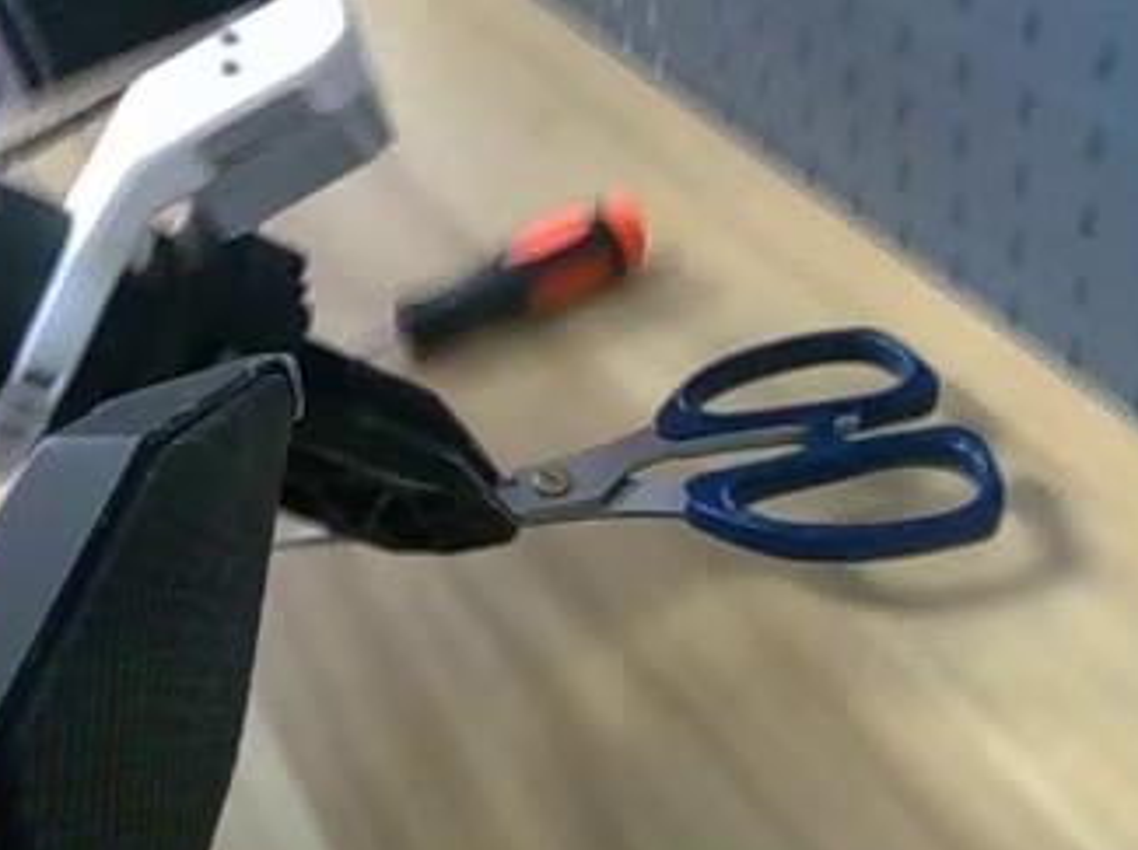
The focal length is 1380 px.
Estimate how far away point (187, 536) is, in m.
0.084
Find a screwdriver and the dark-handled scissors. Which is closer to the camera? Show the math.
Screwdriver: pixel (572, 257), depth: about 45.3 cm
Dark-handled scissors: pixel (852, 435), depth: about 39.2 cm
Compare the depths: 39.2 < 45.3
Closer: dark-handled scissors
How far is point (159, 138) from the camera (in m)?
0.268
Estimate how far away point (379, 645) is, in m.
0.374
